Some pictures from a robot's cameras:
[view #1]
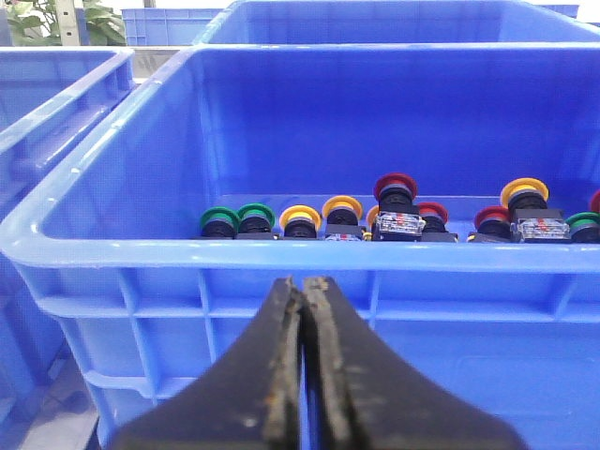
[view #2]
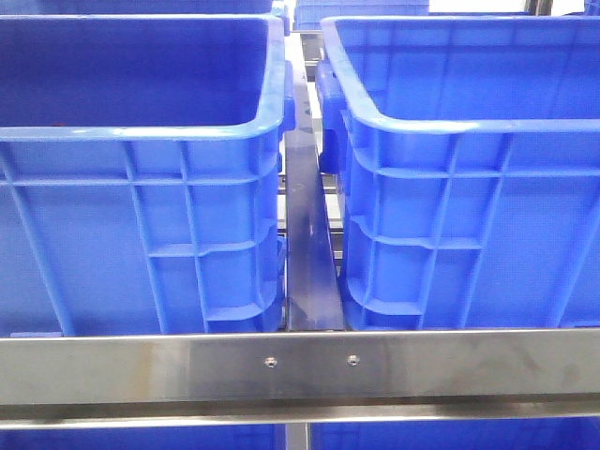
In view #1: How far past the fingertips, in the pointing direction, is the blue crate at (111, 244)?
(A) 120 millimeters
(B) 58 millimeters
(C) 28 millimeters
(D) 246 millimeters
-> (B) 58 millimeters
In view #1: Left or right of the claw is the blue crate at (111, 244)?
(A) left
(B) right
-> (A) left
